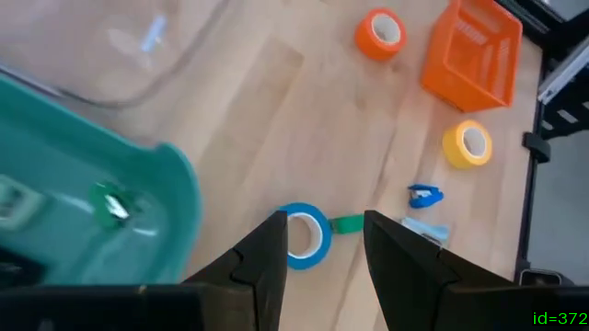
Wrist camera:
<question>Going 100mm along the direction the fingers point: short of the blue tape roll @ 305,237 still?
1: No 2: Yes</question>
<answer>2</answer>
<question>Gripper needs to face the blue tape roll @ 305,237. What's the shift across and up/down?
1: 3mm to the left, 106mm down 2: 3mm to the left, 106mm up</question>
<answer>1</answer>
